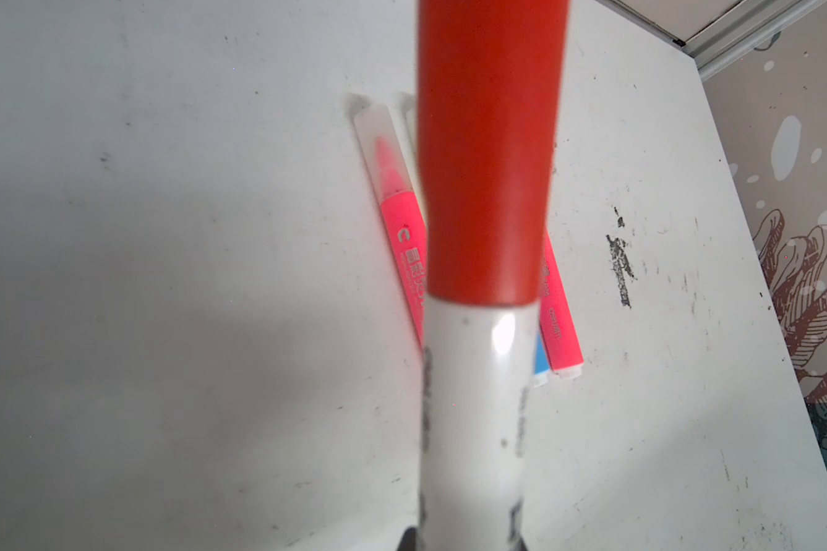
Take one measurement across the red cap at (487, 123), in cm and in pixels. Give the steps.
Physical span ≈ 1.6 cm
Opposite edges: (418, 121), (554, 125)
Span in pixels = √((554 - 418)² + (125 - 121)²) = 136 px
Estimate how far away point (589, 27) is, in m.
0.334
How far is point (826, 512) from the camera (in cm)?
40.1
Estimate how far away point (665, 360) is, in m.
0.287
